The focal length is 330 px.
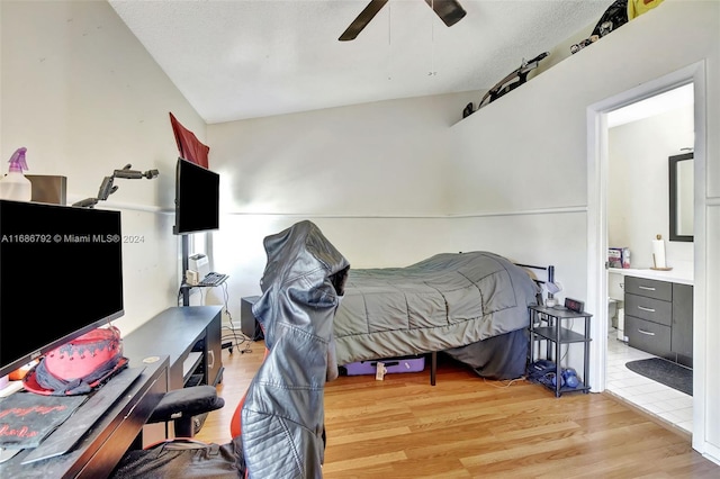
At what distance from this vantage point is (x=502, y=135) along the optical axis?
3.40 meters

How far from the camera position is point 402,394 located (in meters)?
2.45

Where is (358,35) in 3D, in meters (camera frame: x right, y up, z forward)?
(-0.01, 1.45, 2.33)

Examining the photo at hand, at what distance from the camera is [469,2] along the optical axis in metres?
2.40

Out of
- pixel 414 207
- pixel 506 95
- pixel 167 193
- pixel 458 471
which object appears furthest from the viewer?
pixel 414 207

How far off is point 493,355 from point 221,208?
326cm

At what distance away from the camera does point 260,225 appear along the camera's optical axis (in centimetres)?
397

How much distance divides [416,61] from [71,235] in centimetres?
313

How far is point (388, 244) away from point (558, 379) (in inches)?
95.2

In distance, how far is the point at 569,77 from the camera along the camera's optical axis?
259cm

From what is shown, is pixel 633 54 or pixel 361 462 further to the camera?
pixel 633 54

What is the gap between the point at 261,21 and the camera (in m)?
2.13

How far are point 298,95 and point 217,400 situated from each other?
312 centimetres

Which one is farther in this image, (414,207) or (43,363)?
(414,207)

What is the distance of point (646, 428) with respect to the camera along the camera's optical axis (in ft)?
6.51

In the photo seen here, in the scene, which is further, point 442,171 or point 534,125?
point 442,171

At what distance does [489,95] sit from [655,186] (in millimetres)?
1943

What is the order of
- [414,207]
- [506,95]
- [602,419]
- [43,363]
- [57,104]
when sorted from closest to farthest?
[43,363]
[57,104]
[602,419]
[506,95]
[414,207]

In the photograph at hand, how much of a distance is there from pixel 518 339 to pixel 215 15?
10.3 feet

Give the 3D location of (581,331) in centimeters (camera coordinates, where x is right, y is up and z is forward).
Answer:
(171, -71, 254)

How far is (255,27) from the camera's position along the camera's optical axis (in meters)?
2.18

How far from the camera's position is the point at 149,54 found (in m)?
2.22

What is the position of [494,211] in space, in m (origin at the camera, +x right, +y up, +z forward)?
(1.45, 0.30, 3.54)
